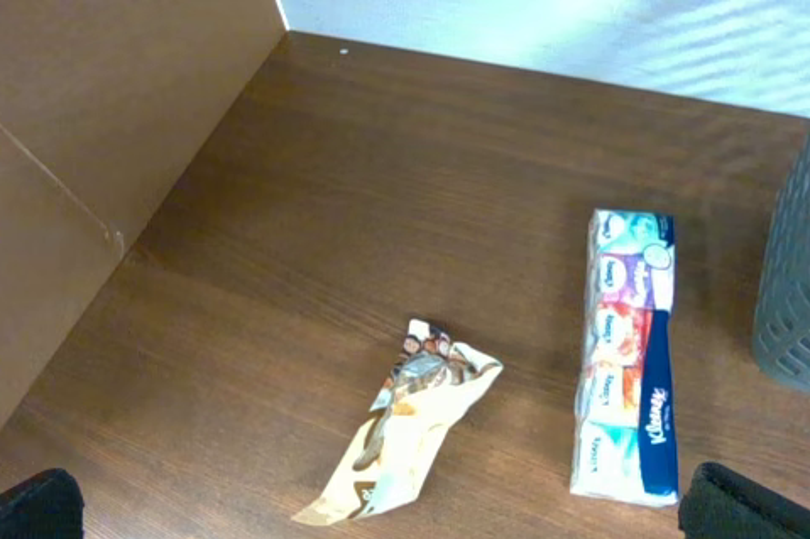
Taking depth into account, the tissue pack @ (628,355) and the small beige packet @ (399,423) are 0.201 metres apart.
The width of the tissue pack is 0.070 metres.
